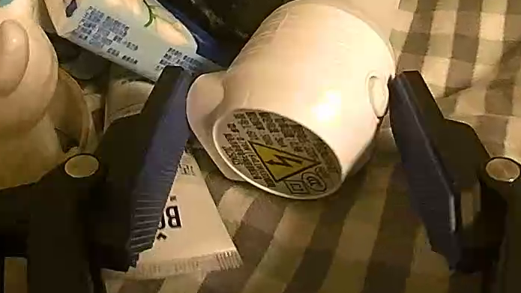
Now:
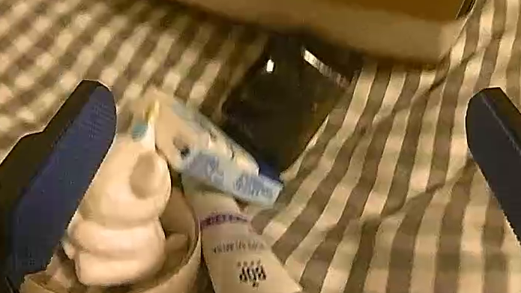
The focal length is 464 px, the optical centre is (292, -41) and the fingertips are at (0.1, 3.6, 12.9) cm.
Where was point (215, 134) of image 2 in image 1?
out of view
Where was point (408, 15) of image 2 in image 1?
out of view
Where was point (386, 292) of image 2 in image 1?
[371, 264]
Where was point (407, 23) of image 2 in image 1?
out of view
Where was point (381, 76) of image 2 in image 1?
out of view
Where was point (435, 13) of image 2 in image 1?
out of view
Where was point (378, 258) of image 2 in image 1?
[364, 203]
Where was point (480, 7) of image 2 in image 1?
out of view
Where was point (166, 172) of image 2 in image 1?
[41, 49]
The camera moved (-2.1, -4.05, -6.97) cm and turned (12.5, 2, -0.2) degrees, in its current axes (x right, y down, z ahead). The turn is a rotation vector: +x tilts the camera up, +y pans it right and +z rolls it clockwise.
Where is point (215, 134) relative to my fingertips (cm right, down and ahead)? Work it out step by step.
Same point in image 1: out of view, so can't triangulate
Depth ≈ 19.7 cm
Right of the camera ≈ -3.5 cm
Down from the camera ≈ 7.9 cm
Offset = (right, down, depth) - fingertips = (-3.5, 7.9, 19.7) - (0.1, 3.6, 12.9) = (-3.6, 4.3, 6.8) cm
Between the fingers? no
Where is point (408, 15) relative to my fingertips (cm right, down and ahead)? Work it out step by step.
Same point in image 1: out of view, so can't triangulate
Depth ≈ 23.2 cm
Right of the camera ≈ 6.0 cm
Down from the camera ≈ 2.9 cm
Offset = (right, down, depth) - fingertips = (6.0, 2.9, 23.2) - (0.1, 3.6, 12.9) = (5.9, -0.7, 10.3) cm
Between the fingers? no
